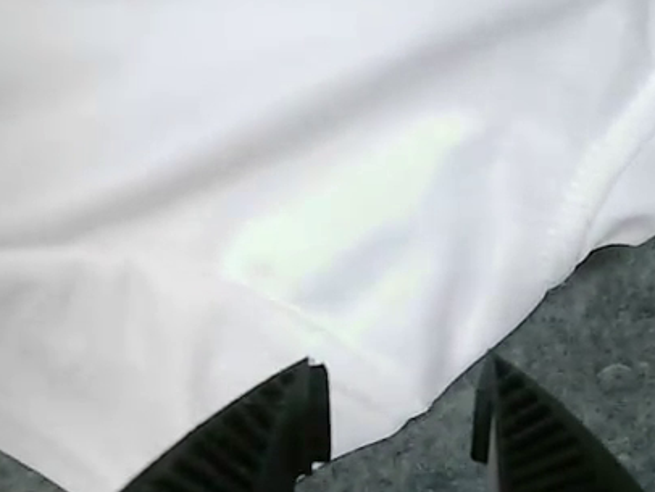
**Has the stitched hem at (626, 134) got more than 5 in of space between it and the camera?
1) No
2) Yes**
2)

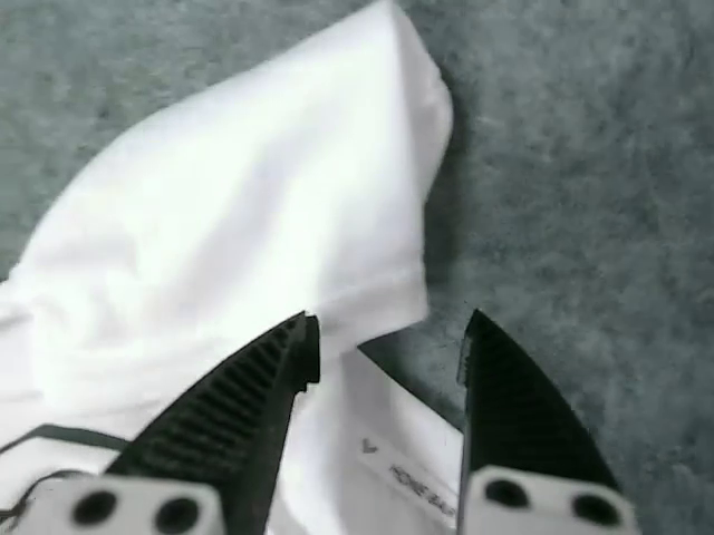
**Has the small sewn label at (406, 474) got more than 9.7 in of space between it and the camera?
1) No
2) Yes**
1)

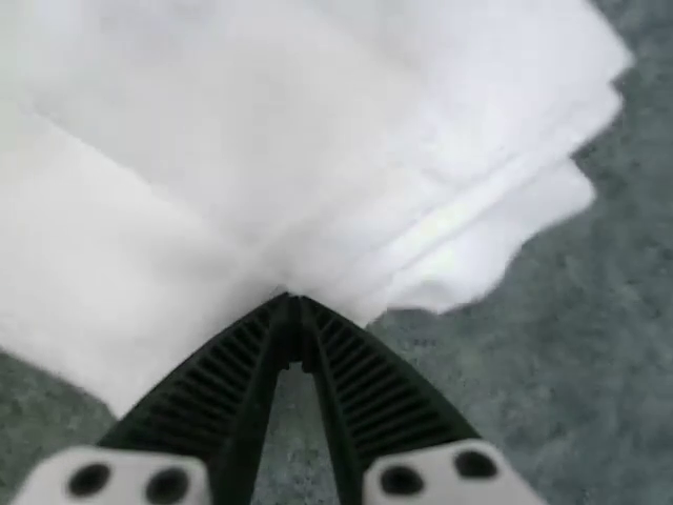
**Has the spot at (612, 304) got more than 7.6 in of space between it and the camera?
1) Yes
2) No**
2)

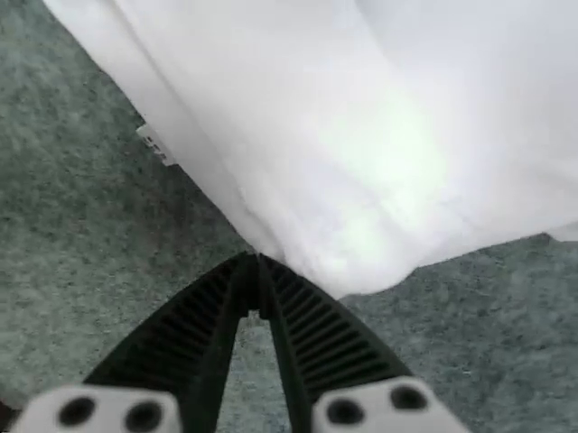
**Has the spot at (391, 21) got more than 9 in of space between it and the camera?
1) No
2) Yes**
1)

